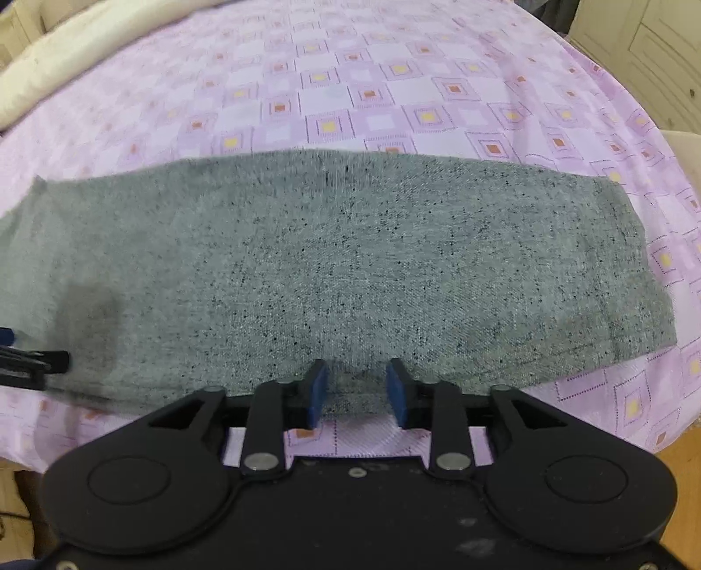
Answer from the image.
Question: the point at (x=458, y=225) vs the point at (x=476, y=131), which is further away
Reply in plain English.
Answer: Probably the point at (x=476, y=131).

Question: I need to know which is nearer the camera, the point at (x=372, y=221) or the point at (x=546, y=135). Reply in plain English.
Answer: The point at (x=372, y=221) sits closer.

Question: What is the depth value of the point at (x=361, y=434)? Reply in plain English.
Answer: 13.8 cm, roughly.

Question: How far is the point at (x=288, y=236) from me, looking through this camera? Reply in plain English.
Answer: Roughly 16.5 cm from the viewpoint.

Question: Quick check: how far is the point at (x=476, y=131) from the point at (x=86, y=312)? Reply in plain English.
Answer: ~32.8 cm

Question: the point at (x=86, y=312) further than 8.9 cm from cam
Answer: yes

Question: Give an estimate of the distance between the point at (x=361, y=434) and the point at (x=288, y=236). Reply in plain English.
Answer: Close to 10.4 cm.

